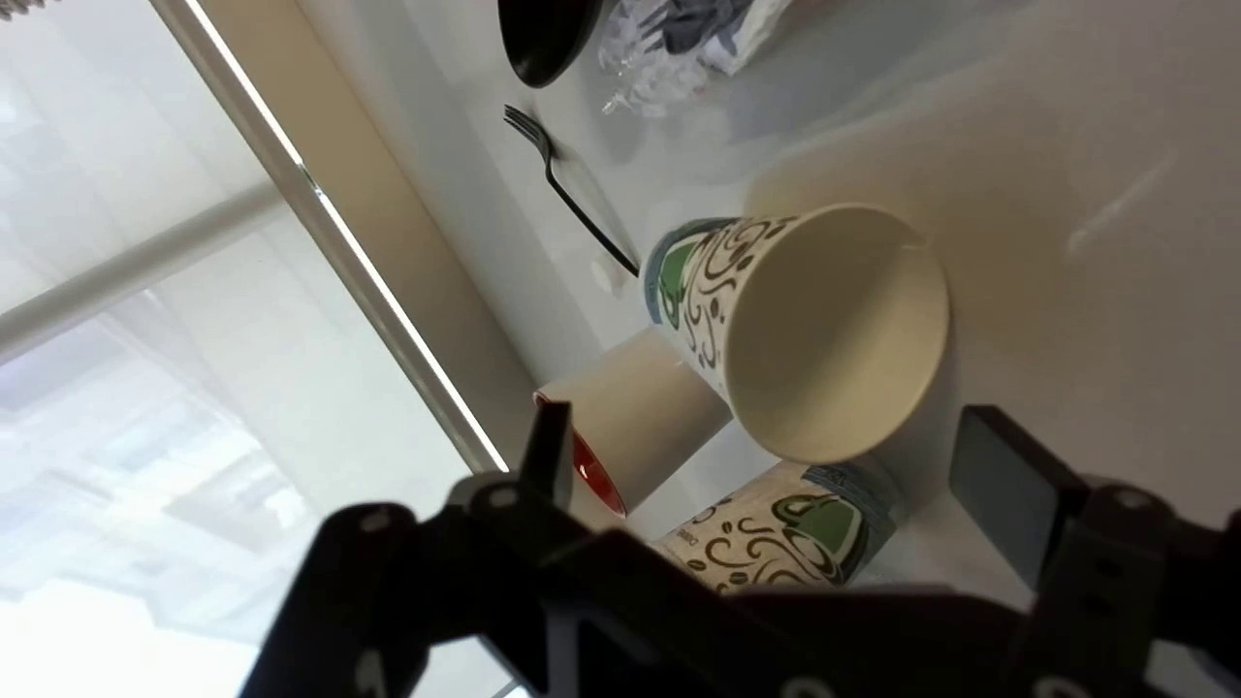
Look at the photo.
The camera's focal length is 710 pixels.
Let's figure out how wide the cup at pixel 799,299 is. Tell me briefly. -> Looks like 9.6 cm.
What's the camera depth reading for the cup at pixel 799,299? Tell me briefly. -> The camera is 24.1 cm from the cup at pixel 799,299.
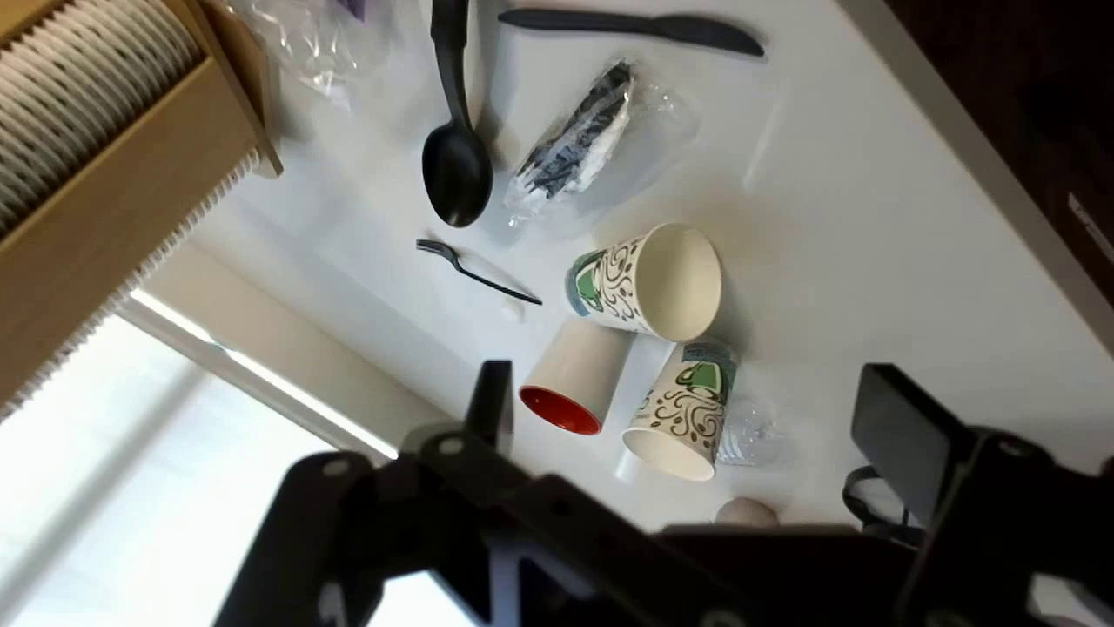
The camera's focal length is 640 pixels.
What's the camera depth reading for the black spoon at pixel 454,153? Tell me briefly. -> The camera is 49.9 cm from the black spoon at pixel 454,153.
